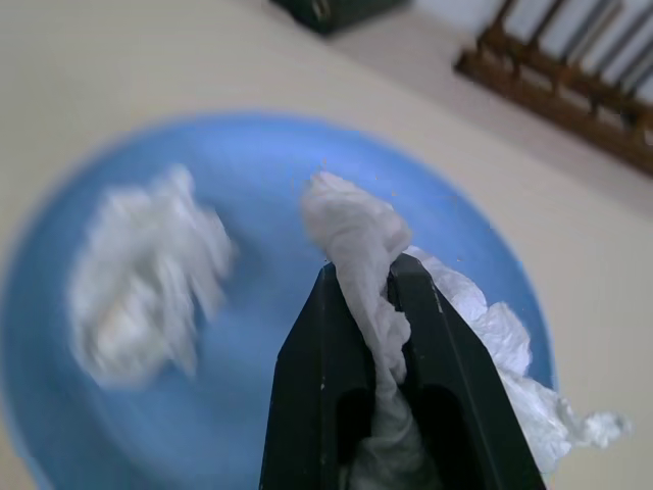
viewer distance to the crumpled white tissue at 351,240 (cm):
8.1
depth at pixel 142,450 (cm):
11.8
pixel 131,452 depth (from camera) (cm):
11.6
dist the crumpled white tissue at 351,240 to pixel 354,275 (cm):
1.1
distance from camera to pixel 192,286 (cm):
15.0
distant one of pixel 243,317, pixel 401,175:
pixel 401,175
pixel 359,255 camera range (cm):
7.6
